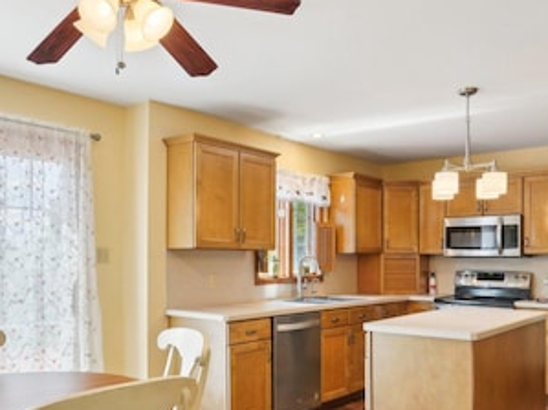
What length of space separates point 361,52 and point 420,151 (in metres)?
2.83

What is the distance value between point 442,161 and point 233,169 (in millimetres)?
2854

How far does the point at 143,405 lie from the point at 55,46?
1.44 m

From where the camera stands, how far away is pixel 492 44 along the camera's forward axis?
294cm

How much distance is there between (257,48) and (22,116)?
5.27ft

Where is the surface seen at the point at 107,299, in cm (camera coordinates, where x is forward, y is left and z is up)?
(377, 122, -70)

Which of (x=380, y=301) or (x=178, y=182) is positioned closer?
(x=178, y=182)

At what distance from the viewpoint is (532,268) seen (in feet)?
17.5

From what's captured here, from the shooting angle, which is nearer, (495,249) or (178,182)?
(178,182)

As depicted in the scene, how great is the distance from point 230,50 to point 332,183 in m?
2.83

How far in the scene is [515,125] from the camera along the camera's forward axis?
15.0 feet

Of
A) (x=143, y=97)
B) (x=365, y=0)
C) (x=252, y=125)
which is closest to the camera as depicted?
(x=365, y=0)

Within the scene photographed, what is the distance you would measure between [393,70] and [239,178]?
1432 mm

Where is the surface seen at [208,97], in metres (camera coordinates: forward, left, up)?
(3.87, 0.48, 0.75)

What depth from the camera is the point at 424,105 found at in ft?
13.3

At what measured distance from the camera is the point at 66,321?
345cm

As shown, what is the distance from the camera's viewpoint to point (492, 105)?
4.03m

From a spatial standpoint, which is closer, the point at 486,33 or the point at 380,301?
the point at 486,33

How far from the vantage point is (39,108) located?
3524mm

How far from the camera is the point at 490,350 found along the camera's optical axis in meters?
2.85

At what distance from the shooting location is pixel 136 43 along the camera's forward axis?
189cm

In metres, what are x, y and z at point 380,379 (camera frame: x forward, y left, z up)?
(2.99, -0.61, -1.02)

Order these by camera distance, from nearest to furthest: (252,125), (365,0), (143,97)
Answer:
1. (365,0)
2. (143,97)
3. (252,125)
